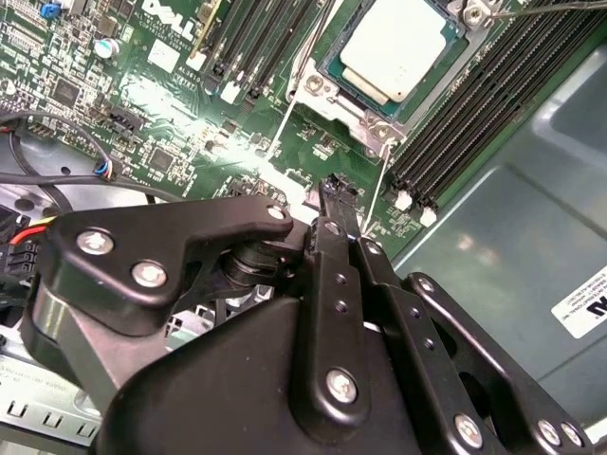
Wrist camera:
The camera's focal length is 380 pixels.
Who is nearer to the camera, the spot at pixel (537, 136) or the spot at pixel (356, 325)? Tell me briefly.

Going with the spot at pixel (356, 325).

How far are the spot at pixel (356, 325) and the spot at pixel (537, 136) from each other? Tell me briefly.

Roughly 18.4 cm in a straight line.

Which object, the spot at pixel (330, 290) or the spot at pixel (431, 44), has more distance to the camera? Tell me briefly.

Looks like the spot at pixel (431, 44).

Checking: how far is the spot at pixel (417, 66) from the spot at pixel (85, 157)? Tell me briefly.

Around 20.0 cm, point to point.

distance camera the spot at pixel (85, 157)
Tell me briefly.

22.9 cm from the camera.

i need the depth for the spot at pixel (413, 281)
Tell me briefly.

Approximately 12.1 cm.

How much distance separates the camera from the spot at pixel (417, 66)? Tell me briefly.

Approximately 19.1 cm.

